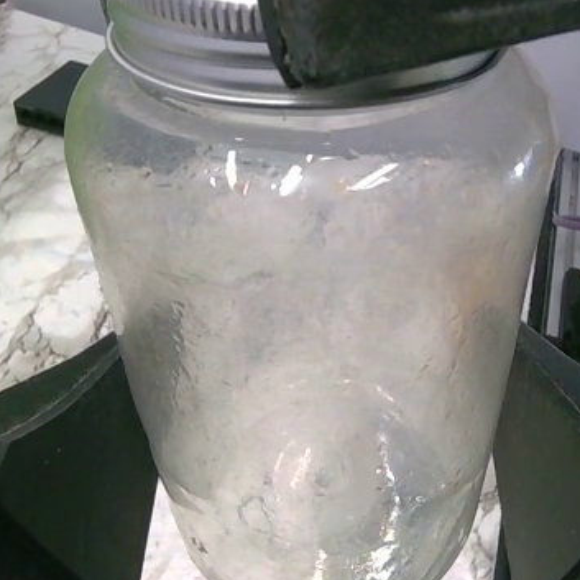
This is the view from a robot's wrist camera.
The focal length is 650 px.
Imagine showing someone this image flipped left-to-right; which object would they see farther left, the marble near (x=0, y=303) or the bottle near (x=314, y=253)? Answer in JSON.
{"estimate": "the bottle"}

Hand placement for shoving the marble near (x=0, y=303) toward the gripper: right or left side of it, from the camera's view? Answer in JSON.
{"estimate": "left"}

